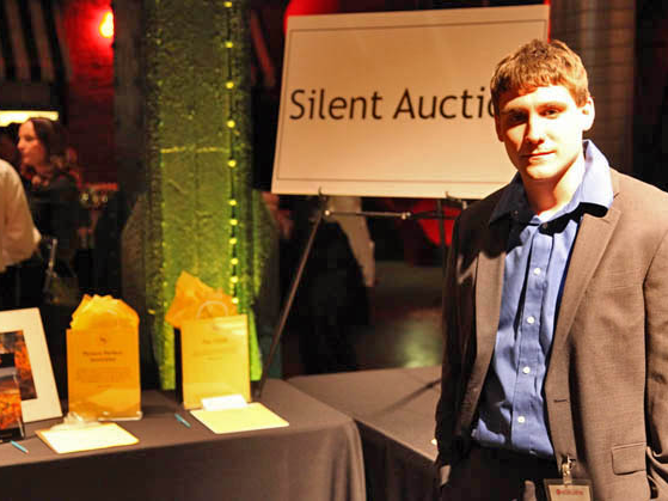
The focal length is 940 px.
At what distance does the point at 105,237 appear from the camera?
3291 millimetres

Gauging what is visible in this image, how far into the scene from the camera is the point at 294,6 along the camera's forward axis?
3.73 meters

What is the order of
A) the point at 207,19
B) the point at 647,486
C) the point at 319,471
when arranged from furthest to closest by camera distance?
the point at 207,19 > the point at 319,471 > the point at 647,486

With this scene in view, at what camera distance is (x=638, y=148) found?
35.8 ft

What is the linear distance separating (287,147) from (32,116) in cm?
97

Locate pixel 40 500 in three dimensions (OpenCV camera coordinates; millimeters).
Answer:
(-704, 599, 2270)

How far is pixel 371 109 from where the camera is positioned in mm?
2860

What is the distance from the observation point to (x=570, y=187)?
1676 millimetres

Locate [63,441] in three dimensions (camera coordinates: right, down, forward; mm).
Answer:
(-687, 486, 2408)

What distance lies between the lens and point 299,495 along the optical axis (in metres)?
2.53

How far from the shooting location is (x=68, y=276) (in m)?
3.28

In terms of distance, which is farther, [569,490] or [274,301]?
[274,301]

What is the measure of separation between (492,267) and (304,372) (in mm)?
3627

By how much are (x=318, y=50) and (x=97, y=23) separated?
0.90m

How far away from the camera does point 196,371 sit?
9.04ft

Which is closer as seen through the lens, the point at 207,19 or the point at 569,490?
the point at 569,490

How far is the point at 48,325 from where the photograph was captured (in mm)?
3258

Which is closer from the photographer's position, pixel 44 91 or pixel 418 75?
pixel 418 75

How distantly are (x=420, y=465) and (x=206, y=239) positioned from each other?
1.12 metres

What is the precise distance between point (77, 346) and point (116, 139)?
95cm

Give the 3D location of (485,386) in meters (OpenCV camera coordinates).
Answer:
(0.28, 0.25, 1.71)

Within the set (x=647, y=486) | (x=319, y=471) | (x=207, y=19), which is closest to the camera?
(x=647, y=486)

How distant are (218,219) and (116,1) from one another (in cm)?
79
